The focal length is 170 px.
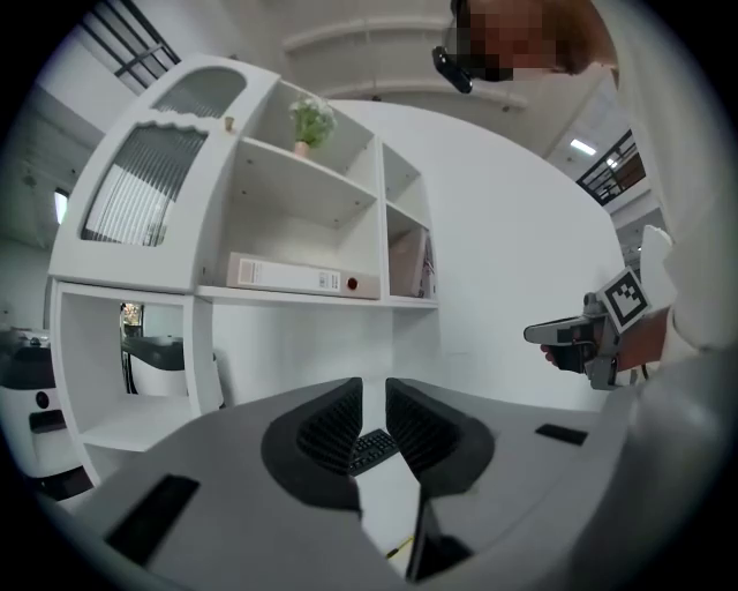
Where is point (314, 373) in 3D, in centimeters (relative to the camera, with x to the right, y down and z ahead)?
(-31.4, 44.2, 89.4)

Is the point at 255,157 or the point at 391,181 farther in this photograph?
the point at 391,181

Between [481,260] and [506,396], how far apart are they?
0.749 m

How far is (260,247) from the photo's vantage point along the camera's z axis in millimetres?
462

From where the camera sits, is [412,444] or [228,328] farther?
[228,328]

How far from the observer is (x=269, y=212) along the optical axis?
1.575 ft

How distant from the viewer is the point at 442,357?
61.6 centimetres

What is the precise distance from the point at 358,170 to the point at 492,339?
996mm

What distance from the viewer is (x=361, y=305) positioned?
0.404 metres

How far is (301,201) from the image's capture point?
471 mm

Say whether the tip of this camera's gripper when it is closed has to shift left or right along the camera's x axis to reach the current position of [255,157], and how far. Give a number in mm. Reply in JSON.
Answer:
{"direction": "left", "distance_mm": 267}

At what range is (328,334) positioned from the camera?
0.914 m

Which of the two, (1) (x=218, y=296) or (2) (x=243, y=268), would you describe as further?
(2) (x=243, y=268)

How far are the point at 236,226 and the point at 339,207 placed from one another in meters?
0.318

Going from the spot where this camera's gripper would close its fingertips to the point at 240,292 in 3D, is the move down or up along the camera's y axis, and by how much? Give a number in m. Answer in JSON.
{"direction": "up", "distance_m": 0.055}

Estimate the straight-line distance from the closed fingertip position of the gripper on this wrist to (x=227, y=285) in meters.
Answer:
0.268

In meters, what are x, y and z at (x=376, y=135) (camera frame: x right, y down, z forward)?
(0.022, -0.599, 0.524)

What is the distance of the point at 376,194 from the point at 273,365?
104.9cm

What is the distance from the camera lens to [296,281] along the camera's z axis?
30.2 centimetres

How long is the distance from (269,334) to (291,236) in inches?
27.84

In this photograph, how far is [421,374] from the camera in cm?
66.7

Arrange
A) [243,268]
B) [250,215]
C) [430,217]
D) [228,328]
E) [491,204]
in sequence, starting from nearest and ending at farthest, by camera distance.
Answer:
[243,268], [250,215], [430,217], [491,204], [228,328]

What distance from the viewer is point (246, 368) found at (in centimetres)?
95.3

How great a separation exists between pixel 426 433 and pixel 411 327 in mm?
679

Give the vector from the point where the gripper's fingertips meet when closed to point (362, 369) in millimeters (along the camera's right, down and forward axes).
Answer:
(-50, 340, 747)

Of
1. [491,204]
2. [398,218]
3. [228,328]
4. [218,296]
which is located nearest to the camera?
[218,296]

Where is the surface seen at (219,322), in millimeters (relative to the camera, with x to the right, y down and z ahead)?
(-1078, 205, 1006)
